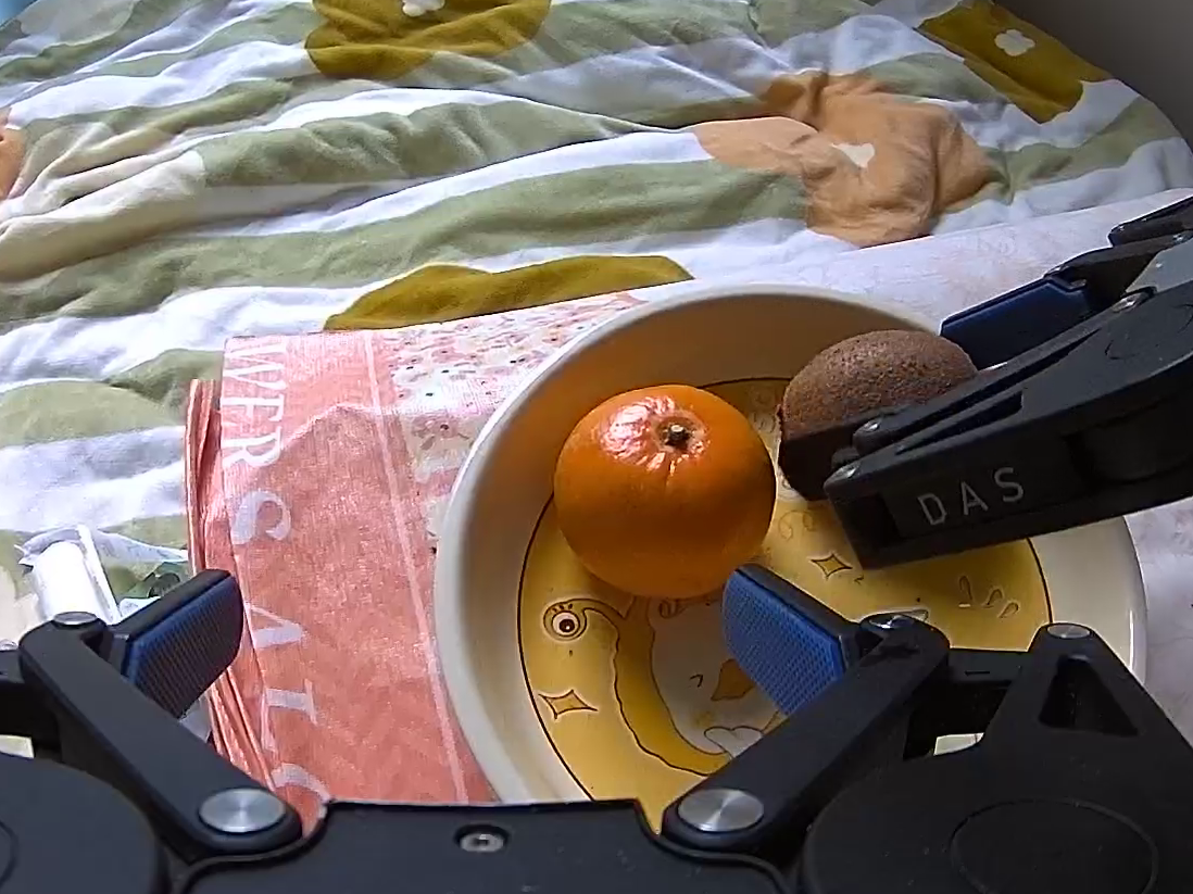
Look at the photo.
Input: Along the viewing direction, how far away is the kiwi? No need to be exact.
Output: 21 cm
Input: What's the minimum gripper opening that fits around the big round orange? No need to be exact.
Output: 6 cm
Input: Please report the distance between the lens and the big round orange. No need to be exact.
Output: 19 cm
